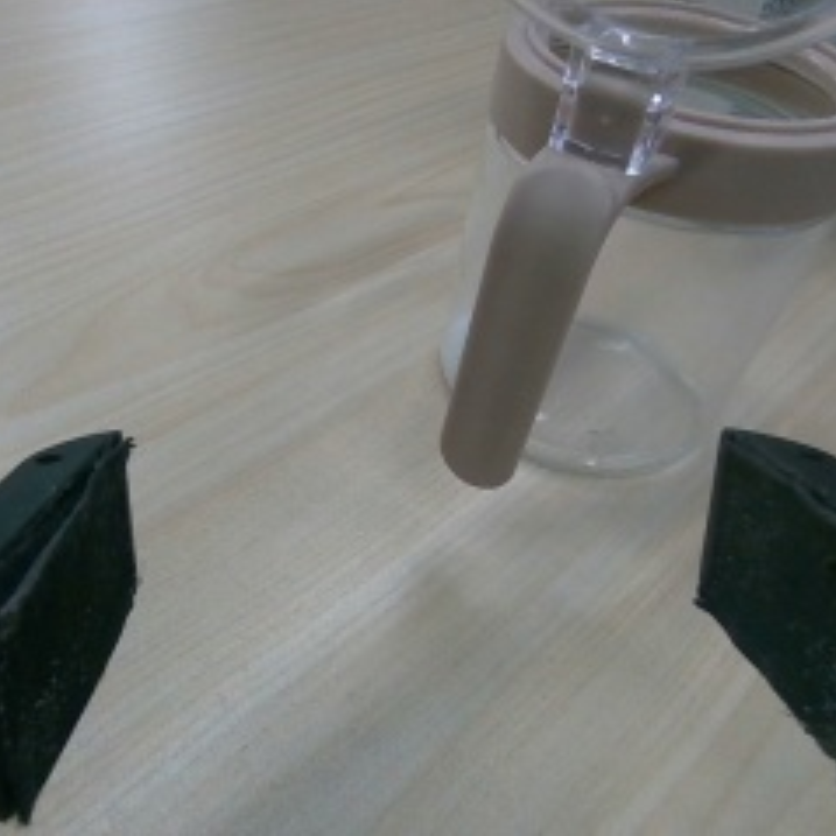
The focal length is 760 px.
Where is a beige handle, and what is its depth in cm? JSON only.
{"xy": [568, 197], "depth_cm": 12.5}
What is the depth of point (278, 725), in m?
0.147
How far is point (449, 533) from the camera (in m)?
0.183
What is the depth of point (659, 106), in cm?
12.2
